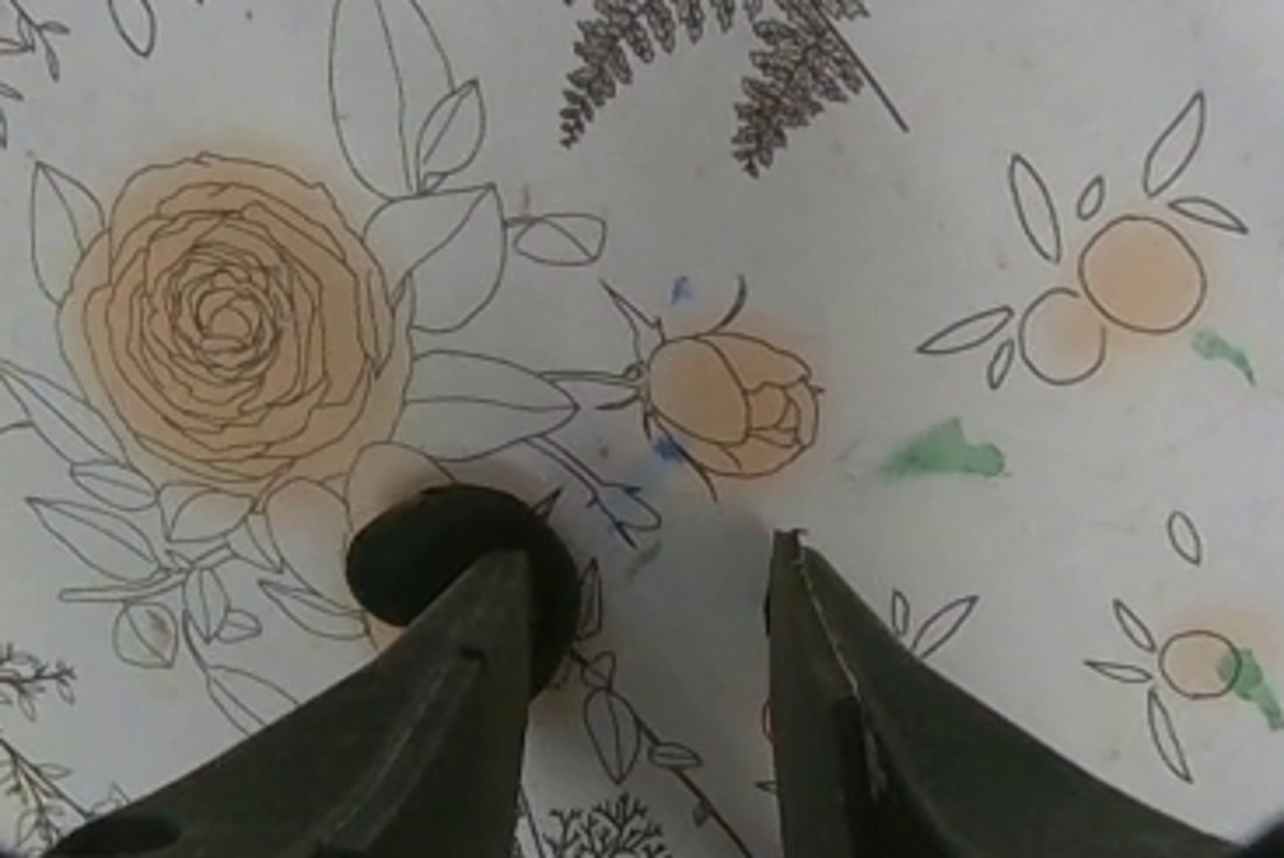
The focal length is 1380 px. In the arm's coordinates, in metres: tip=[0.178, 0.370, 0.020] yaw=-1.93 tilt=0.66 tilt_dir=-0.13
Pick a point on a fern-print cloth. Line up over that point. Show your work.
Fern-print cloth: at (1065, 82)
Where the gripper would land: (656, 563)
Offset right in the image ≈ 0.040 m
Offset up in the image ≈ 0.052 m
Image right, in the arm's axes = (cos(yaw), sin(yaw)) = (cos(-1.93), sin(-1.93)) = (-0.352, -0.936)
Image up, in the arm's axes = (-sin(yaw), cos(yaw)) = (0.936, -0.352)
Move = offset right × image right + offset up × image up = 0.040 × (-0.352, -0.936) + 0.052 × (0.936, -0.352) = (0.035, -0.056) m
Target = tip + move = (0.178, 0.370) + (0.035, -0.056) = (0.213, 0.314) m
Length of the move = √(0.035² + (-0.056)²) = 0.066 m
Lined up already (within 0.02 m)? 0.066 ≥ 0.02, so no
